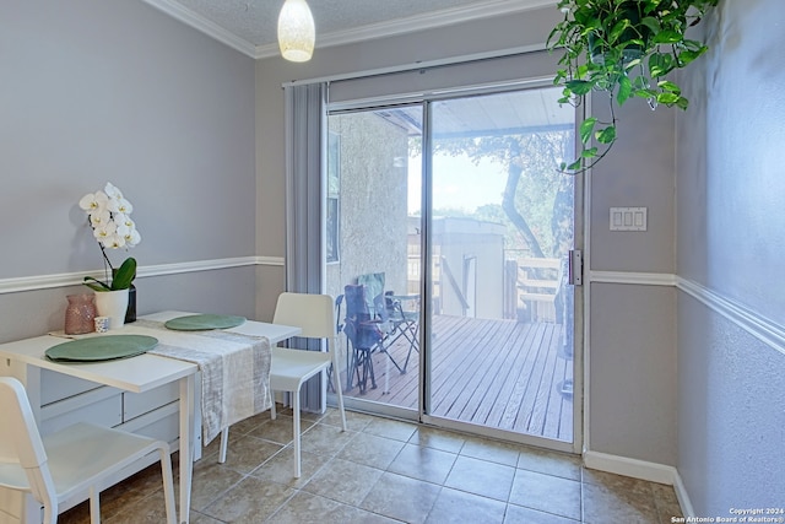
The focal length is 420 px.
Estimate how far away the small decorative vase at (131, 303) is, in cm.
208.6
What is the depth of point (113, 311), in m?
1.92
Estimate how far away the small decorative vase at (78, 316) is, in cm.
185.3
